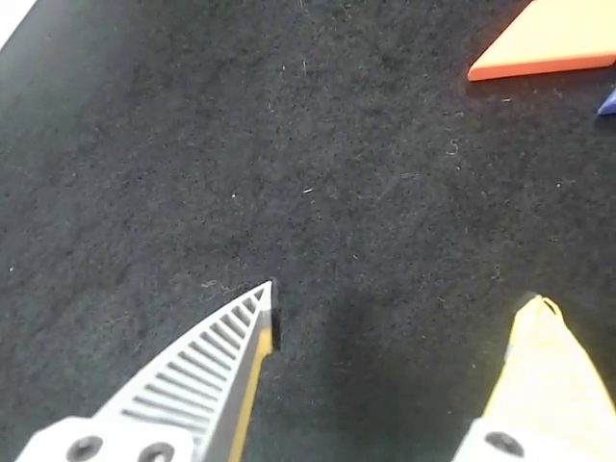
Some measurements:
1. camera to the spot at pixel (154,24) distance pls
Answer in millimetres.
182 millimetres.
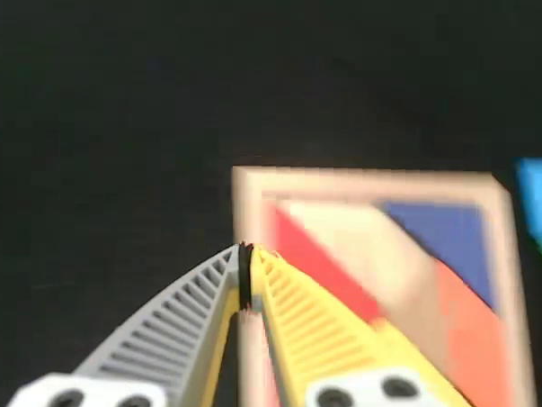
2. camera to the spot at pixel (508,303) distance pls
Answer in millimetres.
189 millimetres.
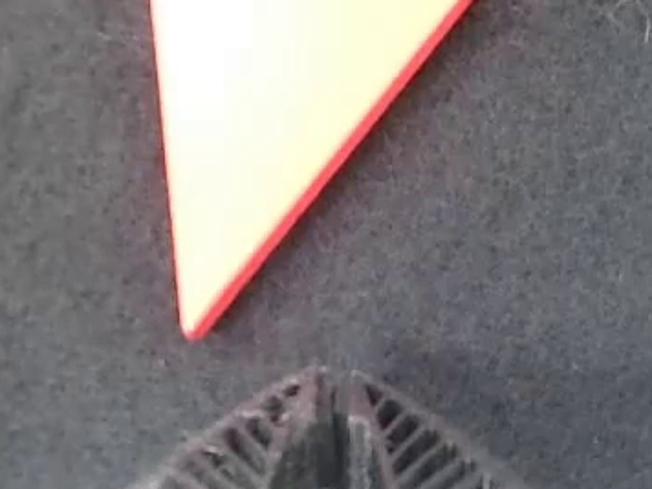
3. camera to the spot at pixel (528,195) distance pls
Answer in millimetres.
137 millimetres.
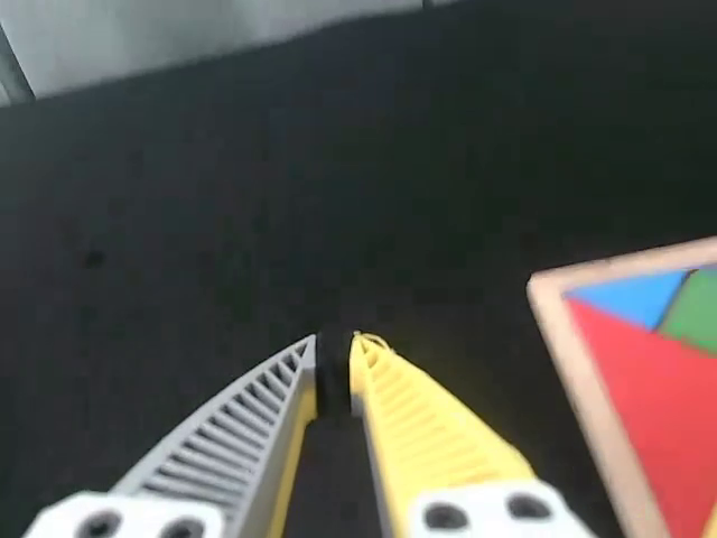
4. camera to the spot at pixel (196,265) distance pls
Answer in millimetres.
277 millimetres.
